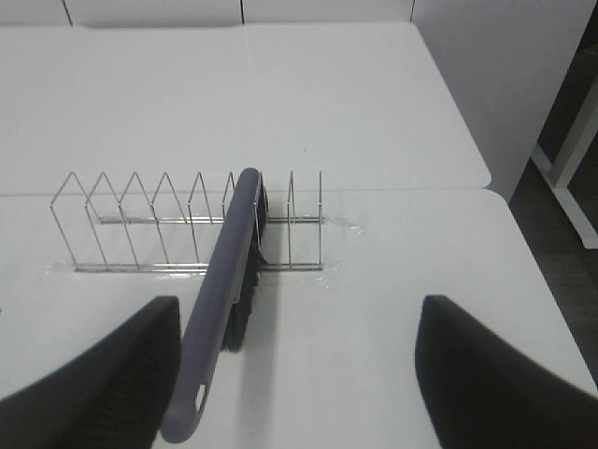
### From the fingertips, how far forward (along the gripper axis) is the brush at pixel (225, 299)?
around 235 mm

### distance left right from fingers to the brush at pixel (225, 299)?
56 mm left

